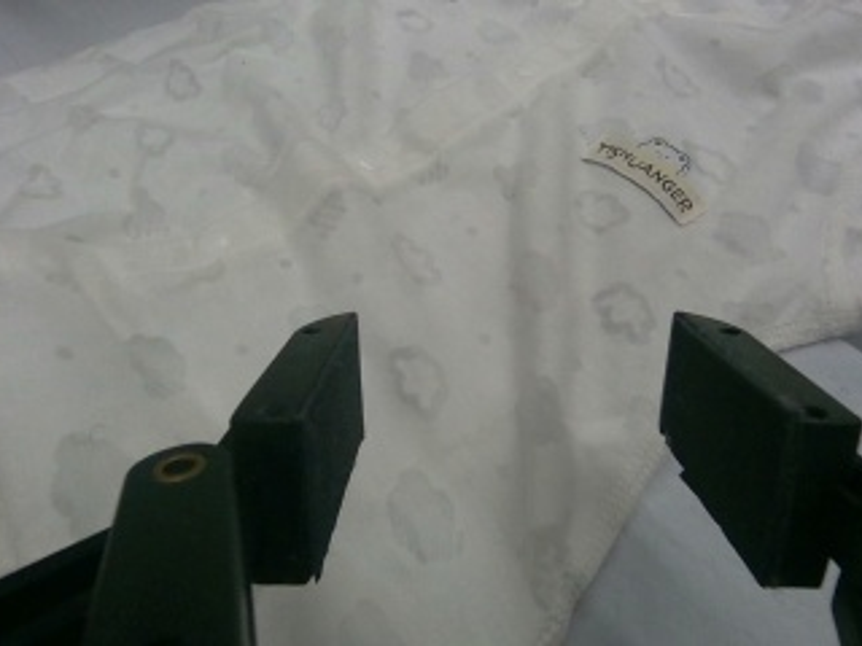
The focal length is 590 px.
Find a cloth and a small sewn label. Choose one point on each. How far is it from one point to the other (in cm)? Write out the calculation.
Cloth: at (286, 162), depth ≈ 18.7 cm
Small sewn label: at (653, 165), depth ≈ 18.3 cm
Gap in the image plane ≈ 11.6 cm
Depth gap = 18.7 − 18.3 = 0.4 cm
Distance = √(gap in the image plane² + depth gap²) = √(11.6² + 0.4²) = 11.6 cm
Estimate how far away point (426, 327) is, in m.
0.158
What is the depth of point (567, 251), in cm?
16.8
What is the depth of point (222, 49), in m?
0.231
